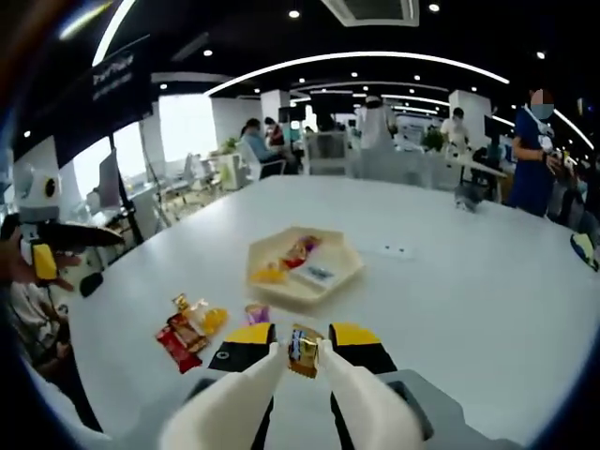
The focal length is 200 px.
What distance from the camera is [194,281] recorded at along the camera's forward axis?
1.135 feet

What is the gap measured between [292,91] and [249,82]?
164.3 cm

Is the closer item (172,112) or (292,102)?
(172,112)

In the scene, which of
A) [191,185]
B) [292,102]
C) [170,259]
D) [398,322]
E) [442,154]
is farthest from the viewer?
[292,102]

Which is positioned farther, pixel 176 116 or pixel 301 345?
pixel 176 116

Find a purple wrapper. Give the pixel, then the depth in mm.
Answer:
[256,312], 267 mm

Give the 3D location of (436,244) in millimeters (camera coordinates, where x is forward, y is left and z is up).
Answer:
(400, -318, -29)

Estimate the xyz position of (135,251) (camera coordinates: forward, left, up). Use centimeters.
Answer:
(45.8, 52.8, -6.1)

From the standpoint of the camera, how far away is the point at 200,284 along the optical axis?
337 mm

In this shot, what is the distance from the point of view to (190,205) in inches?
127.17

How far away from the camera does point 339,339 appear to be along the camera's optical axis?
0.286 feet

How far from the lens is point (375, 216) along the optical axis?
55.5cm

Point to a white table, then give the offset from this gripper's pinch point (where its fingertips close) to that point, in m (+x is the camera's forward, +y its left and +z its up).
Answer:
(450, 281), offset (0.161, -0.262, -0.037)

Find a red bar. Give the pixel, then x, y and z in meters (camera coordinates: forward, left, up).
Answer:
(174, 349), at (0.197, 0.178, -0.162)

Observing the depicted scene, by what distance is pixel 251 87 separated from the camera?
4.82 m

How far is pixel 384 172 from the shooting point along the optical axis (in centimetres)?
94.5

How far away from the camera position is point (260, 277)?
32.3cm

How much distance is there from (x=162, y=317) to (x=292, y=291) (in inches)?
9.41

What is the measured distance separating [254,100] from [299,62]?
128.88 inches

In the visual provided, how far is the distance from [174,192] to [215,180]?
1.49m

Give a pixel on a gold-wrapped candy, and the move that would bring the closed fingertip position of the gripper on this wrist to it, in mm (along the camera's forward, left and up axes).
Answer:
(302, 345), offset (-19, 12, -15)

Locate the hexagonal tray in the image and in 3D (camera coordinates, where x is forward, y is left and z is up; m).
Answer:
(342, 281), at (0.288, -0.059, -0.074)

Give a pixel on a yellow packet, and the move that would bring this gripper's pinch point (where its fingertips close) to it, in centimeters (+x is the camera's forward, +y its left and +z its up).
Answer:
(212, 320), offset (12.2, 14.5, -7.4)
